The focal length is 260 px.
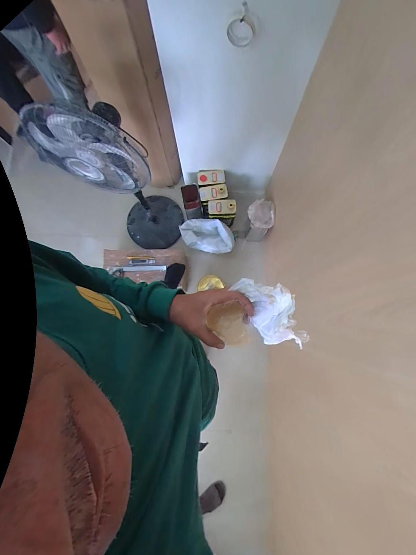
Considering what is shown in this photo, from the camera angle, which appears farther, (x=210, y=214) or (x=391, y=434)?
(x=210, y=214)

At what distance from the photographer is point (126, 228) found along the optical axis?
1933 millimetres

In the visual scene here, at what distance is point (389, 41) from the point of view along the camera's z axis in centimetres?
72.2

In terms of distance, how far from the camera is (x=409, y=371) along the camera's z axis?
0.455 metres

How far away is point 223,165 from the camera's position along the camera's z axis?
5.623 ft

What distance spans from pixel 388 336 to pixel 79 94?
6.748ft

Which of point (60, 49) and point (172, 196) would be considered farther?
point (172, 196)

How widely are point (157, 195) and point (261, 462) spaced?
1821mm

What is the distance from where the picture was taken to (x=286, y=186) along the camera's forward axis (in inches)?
57.18

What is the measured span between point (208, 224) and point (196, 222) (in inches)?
3.27

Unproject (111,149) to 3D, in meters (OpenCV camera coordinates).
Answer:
(-0.326, -0.434, 0.885)

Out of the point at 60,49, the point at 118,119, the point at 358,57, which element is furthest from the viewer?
the point at 60,49

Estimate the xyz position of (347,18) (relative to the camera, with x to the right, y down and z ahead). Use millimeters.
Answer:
(385, -715, 706)

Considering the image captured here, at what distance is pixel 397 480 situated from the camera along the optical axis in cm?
47.4

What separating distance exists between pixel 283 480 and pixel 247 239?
1.392m

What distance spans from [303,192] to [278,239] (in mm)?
340

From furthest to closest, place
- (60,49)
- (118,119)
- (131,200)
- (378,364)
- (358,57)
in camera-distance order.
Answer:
(131,200), (60,49), (118,119), (358,57), (378,364)

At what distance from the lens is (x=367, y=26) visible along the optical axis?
27.94 inches

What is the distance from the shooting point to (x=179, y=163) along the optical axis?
1.725m

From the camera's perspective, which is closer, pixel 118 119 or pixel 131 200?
pixel 118 119

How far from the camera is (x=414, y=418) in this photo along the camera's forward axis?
428mm

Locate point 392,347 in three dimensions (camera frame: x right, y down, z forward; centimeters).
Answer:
(36.0, 13.6, 50.4)

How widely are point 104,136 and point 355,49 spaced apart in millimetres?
828
